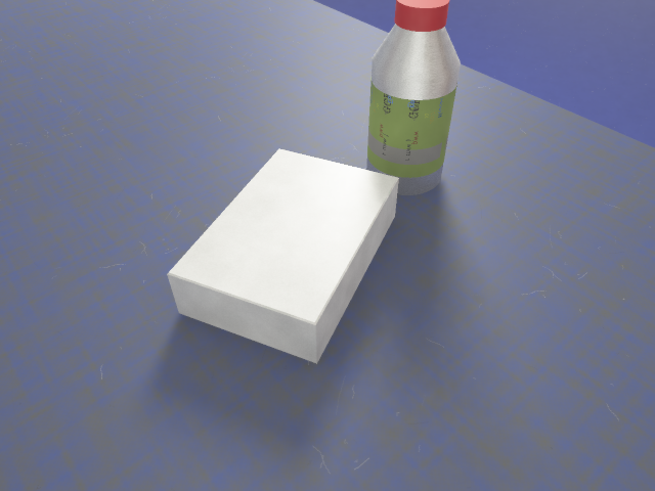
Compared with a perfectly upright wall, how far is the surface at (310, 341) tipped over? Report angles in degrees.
0°

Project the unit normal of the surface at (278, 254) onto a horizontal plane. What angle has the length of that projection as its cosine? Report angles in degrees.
90°

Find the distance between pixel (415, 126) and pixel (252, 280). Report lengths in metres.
0.144 m

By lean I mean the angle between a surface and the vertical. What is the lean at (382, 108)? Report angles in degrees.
0°

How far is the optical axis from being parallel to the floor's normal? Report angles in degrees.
47°

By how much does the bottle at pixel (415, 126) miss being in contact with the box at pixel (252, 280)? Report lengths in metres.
0.023 m

